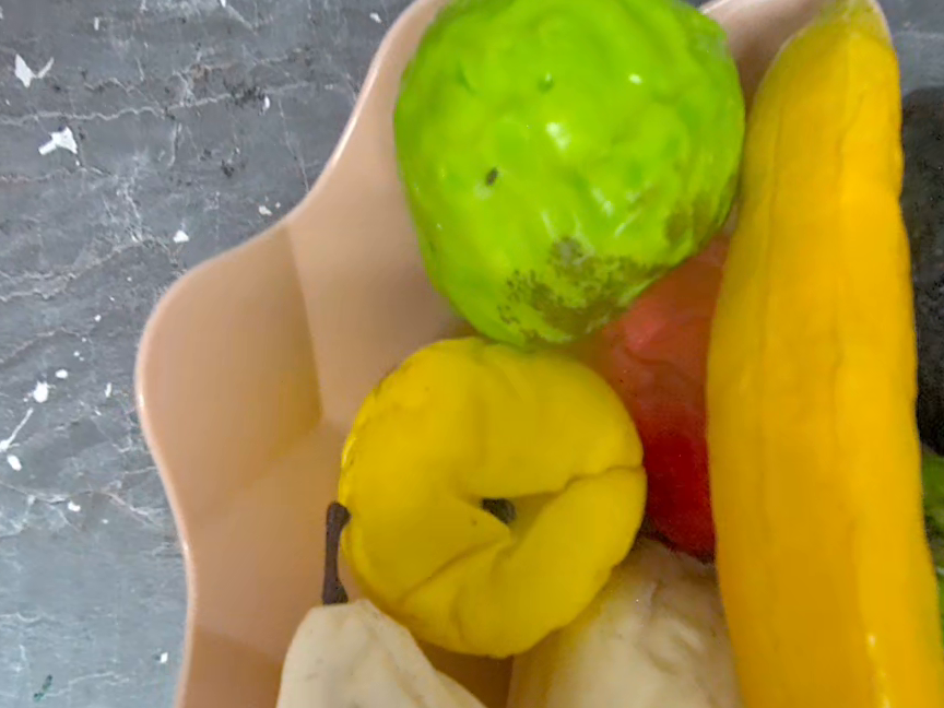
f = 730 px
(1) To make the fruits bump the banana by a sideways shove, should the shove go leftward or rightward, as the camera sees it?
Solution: rightward
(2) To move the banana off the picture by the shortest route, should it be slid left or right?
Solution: right
